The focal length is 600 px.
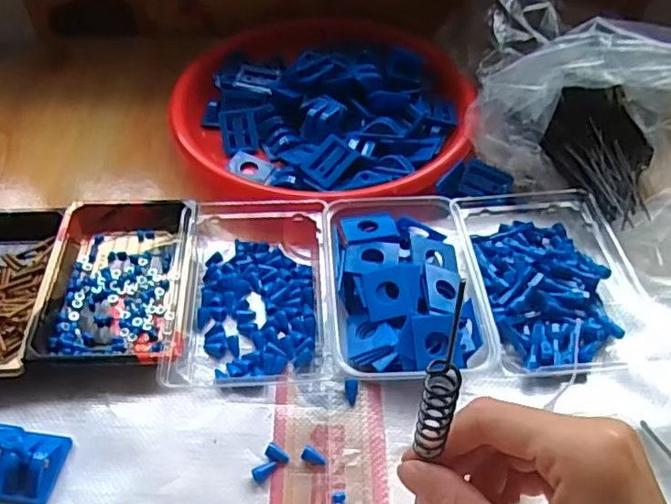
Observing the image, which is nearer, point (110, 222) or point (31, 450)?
point (31, 450)

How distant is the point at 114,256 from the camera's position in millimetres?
502

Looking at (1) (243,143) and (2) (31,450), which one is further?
(1) (243,143)

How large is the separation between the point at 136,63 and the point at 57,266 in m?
0.327

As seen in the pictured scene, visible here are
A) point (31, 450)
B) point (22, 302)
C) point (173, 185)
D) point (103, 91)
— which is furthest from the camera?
point (103, 91)

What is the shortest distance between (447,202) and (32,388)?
0.348m

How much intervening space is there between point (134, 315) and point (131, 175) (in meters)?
0.180

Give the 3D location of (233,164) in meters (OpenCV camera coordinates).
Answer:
(-0.099, -0.085, 0.577)

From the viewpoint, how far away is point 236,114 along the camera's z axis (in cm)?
59.9

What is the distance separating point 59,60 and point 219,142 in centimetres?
26.7

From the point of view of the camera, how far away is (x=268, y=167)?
0.577 m

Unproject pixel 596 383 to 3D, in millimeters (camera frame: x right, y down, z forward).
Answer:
(187, 94, 432)

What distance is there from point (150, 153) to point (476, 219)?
1.075 ft

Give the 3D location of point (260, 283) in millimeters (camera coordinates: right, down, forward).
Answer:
(-60, 25, 478)

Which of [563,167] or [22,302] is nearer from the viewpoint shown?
[22,302]

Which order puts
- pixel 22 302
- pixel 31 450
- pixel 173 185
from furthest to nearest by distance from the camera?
1. pixel 173 185
2. pixel 22 302
3. pixel 31 450

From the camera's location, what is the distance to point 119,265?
49.6cm

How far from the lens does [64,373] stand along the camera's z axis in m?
0.428

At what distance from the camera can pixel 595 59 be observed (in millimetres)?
518

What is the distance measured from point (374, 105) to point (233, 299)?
0.260 metres

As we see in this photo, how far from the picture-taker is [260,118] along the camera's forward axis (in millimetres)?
606

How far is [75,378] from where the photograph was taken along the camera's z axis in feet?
1.405

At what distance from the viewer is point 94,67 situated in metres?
0.694
